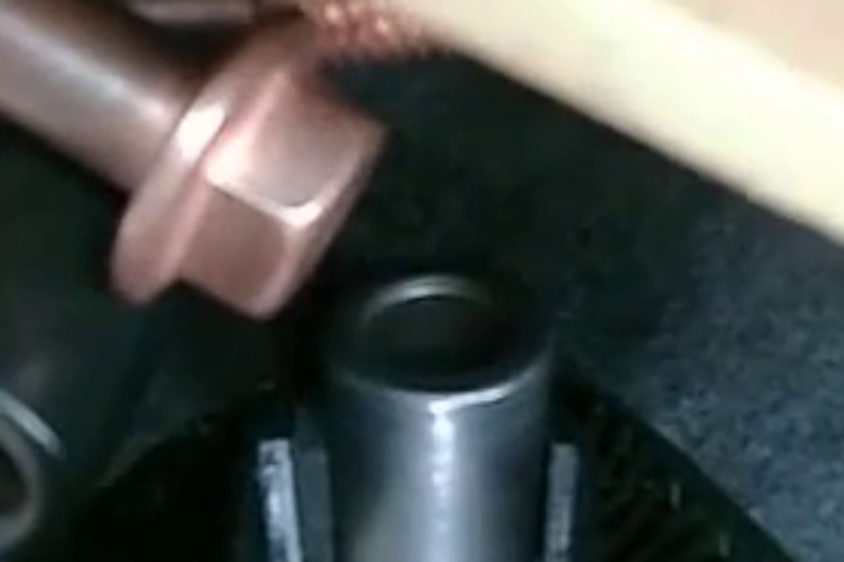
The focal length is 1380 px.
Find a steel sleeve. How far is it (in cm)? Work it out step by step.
Pixel: (441, 554)
Edges: (332, 490), (547, 490)
Size in pixels = 547 - 332 = 215 px
True size ~ 2.0 cm
Depth = focal length * true size / size in pixels = 1380 * 2.0 / 215 = 12.8 cm
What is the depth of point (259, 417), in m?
0.12
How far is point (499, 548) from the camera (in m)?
0.12
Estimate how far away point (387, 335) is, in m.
0.12
